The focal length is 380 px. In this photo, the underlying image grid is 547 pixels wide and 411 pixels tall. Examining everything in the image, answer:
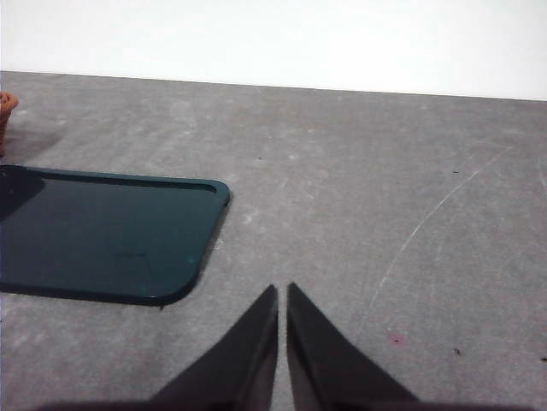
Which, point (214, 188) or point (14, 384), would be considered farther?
point (214, 188)

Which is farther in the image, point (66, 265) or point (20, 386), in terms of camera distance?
point (66, 265)

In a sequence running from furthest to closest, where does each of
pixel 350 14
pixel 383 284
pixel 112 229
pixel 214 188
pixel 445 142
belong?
1. pixel 350 14
2. pixel 445 142
3. pixel 214 188
4. pixel 112 229
5. pixel 383 284

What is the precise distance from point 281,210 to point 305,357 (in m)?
0.284

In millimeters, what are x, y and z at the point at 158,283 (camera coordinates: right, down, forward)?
(-87, 57, 276)

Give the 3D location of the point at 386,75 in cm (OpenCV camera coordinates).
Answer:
(17.9, -21.7, 65.2)

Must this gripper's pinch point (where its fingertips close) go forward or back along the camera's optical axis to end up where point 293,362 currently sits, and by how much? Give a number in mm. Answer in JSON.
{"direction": "back", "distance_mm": 18}

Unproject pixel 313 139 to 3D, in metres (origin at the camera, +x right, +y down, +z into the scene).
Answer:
(0.043, -0.085, 0.502)

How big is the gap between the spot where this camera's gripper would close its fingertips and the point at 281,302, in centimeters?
15.2

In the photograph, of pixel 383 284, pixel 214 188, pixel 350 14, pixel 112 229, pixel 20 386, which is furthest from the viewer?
pixel 350 14

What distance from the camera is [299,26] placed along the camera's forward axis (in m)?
0.630

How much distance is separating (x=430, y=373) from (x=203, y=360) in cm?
19.2

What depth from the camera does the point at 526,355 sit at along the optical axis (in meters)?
0.238

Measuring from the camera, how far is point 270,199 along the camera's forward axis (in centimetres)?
38.0

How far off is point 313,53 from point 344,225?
0.407 m

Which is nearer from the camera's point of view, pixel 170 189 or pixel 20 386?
pixel 20 386

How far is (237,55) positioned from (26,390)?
0.582m

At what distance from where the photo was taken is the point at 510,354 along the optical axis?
0.239 metres

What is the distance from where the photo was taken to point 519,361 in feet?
0.768

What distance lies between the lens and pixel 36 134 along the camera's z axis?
0.498m

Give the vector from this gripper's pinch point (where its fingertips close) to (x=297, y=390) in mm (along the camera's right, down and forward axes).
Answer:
(4, 20, -21)

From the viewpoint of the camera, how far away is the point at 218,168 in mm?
432

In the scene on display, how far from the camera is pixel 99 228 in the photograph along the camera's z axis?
1.089ft

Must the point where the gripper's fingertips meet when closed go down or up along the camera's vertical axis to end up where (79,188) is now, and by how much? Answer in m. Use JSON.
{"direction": "up", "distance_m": 0.045}

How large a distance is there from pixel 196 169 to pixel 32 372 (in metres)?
0.251

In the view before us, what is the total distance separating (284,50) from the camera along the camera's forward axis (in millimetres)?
652

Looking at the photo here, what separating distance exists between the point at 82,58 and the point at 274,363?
0.758 m
